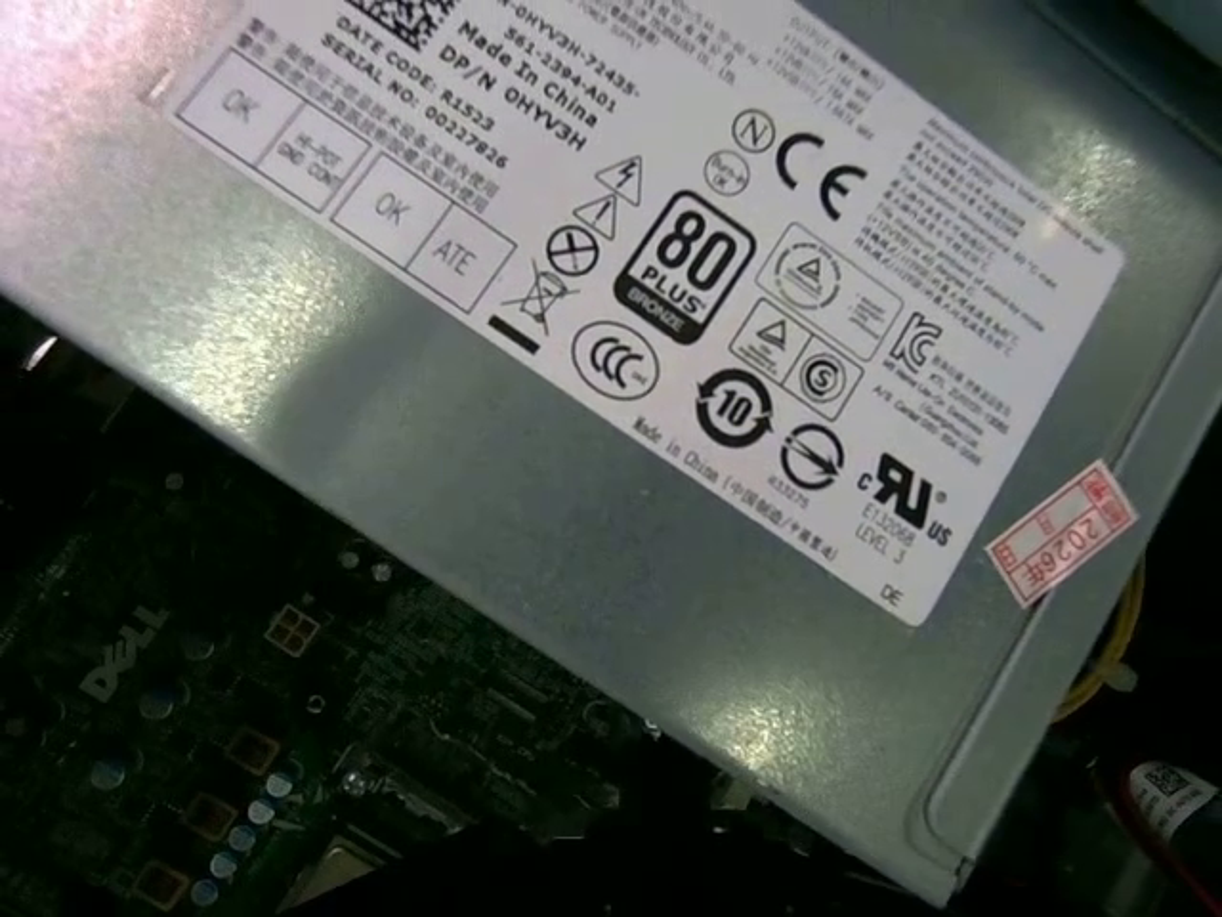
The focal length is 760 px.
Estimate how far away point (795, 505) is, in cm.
6.7
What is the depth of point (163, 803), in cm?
18.5
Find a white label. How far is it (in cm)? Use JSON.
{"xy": [1169, 793], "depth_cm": 16.3}
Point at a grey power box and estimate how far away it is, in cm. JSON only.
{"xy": [684, 323], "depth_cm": 6.6}
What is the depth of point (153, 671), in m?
0.188
